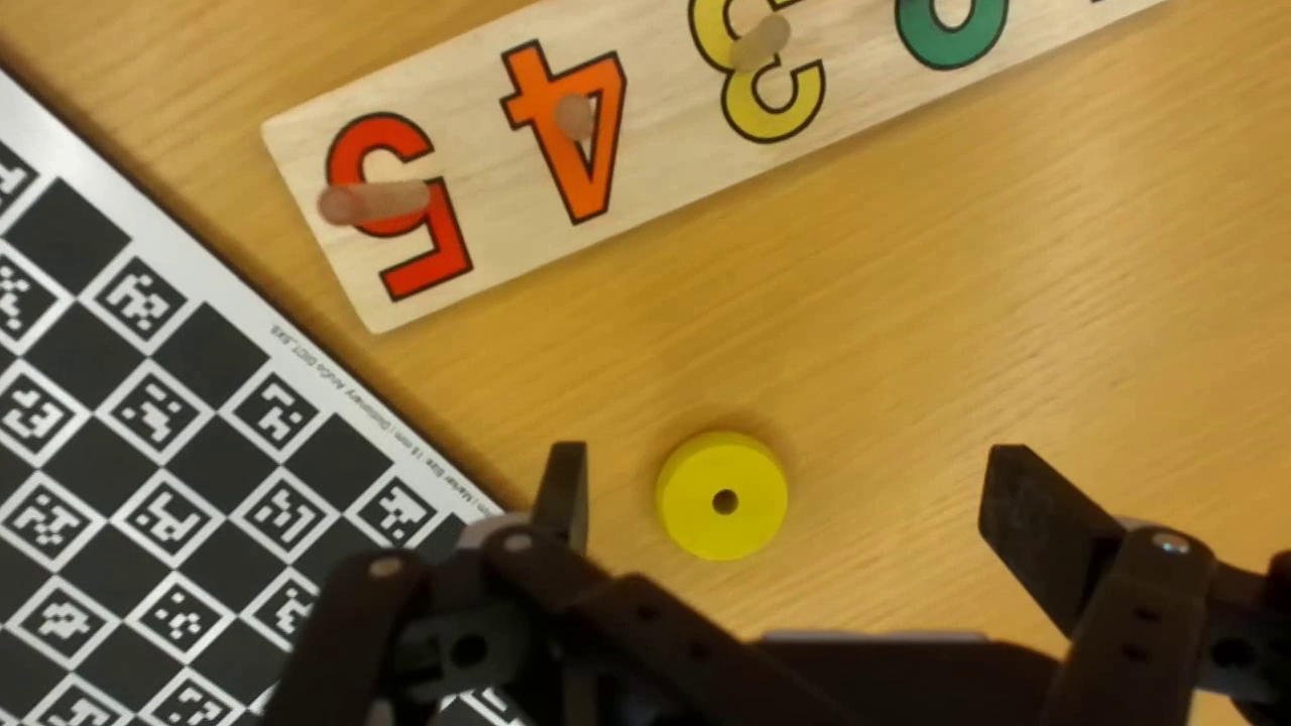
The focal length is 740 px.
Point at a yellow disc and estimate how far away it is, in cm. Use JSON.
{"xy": [723, 490], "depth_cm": 20.6}
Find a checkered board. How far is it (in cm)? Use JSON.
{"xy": [213, 467], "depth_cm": 18.8}
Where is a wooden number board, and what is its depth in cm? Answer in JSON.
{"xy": [446, 119], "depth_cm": 16.7}
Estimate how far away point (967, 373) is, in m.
0.21
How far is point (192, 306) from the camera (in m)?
0.18
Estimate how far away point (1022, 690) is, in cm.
8.7
